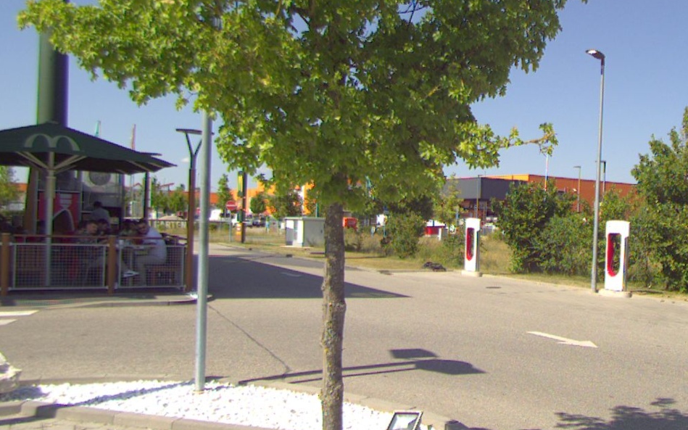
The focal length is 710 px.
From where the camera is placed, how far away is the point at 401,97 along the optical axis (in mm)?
2896

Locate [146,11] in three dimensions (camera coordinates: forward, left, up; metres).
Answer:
(2.38, 0.59, 0.60)

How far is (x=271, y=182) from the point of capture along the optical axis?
2.71 metres

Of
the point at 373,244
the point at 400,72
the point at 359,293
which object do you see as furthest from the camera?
the point at 373,244

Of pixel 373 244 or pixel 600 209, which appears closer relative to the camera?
pixel 600 209

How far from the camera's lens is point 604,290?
16.9m

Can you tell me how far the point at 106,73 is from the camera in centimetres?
348

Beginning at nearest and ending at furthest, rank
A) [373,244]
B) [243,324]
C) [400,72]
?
[400,72], [243,324], [373,244]

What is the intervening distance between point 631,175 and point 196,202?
21.1 metres

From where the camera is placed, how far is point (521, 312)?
12262mm

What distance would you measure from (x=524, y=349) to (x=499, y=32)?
581 centimetres

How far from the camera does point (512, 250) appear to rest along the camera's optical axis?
978 inches

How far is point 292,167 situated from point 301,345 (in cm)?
568

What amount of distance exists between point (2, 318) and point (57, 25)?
8.26 m

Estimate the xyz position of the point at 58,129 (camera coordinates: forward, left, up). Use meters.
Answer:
(14.35, 5.12, 1.50)

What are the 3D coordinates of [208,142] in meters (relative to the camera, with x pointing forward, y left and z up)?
(3.16, 0.55, 0.29)

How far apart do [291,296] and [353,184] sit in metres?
10.9

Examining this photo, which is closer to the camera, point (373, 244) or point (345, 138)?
point (345, 138)

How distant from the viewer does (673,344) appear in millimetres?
8809

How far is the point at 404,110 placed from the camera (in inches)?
118

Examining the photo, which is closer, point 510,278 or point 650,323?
point 650,323

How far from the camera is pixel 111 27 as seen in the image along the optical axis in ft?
10.8

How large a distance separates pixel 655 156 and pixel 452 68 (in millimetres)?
21718
